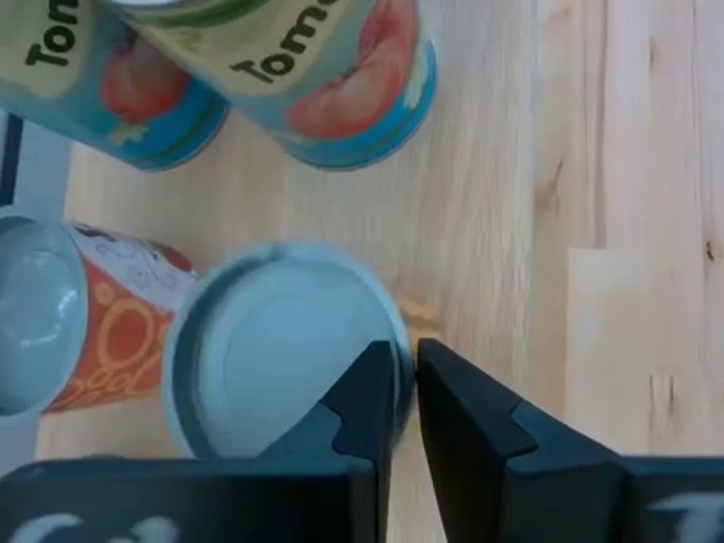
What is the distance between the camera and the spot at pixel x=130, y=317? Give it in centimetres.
That's 14.9 centimetres.
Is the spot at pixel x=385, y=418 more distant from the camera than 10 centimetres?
no
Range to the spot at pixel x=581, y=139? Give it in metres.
Its depth is about 0.298 metres.
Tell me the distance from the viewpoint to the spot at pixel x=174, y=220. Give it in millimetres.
Roughly 201 millimetres from the viewpoint.
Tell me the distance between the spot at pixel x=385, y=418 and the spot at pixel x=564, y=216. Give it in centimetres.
It's about 26.1 centimetres.
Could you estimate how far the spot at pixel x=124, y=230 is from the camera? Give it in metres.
Roughly 0.209 metres.
